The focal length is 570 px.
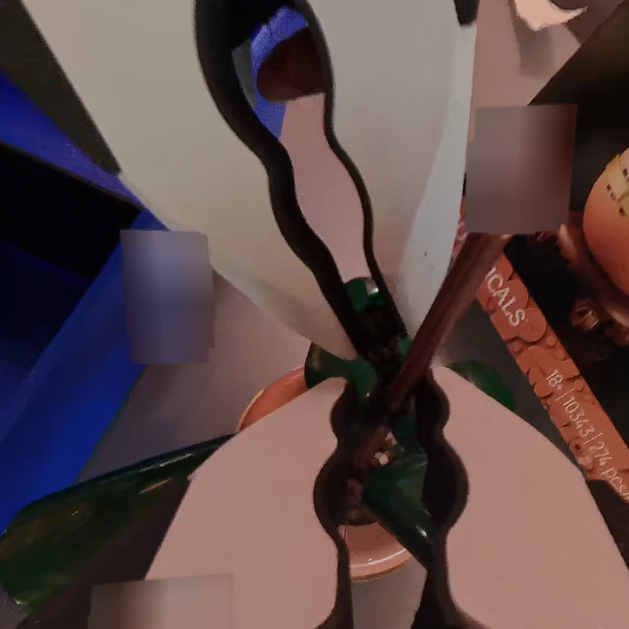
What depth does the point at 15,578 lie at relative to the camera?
133 millimetres

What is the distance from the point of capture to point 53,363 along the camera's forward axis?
0.169 meters

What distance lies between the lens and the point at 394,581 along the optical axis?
0.236m

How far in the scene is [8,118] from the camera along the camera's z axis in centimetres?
34.1

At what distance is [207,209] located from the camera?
112 mm

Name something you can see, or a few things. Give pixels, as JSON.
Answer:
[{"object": "tan round pot", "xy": [363, 546]}]

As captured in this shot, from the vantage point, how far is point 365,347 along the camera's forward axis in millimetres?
125
